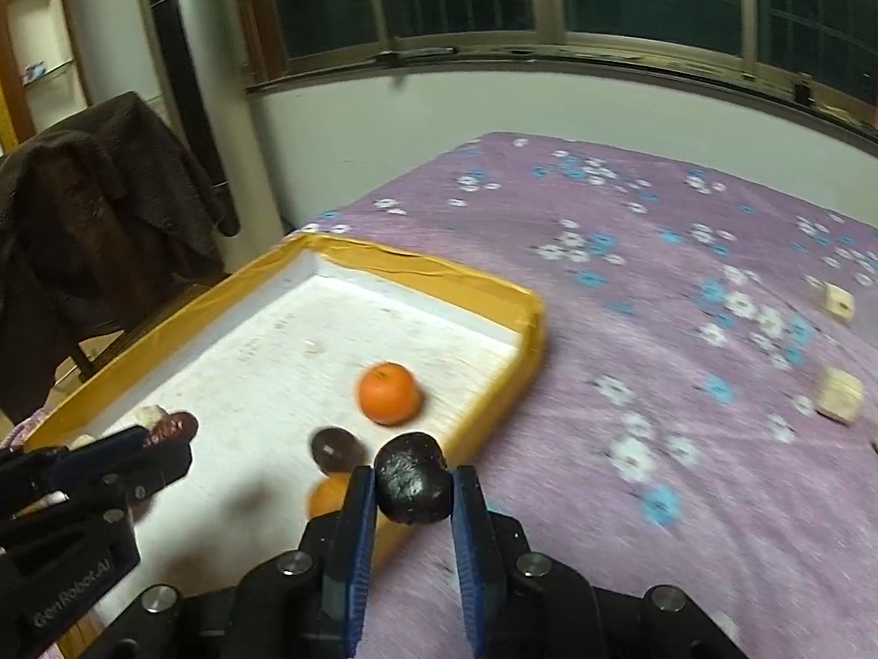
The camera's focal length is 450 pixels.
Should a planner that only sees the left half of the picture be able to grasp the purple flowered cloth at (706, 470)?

No

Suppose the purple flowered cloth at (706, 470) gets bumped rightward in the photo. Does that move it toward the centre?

No

